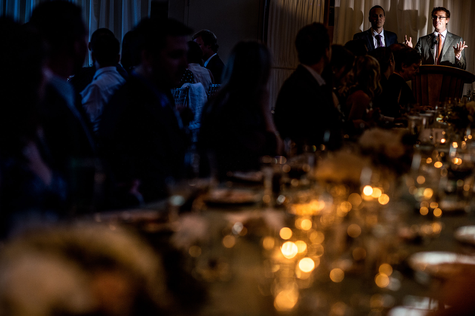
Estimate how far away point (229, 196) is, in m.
1.87
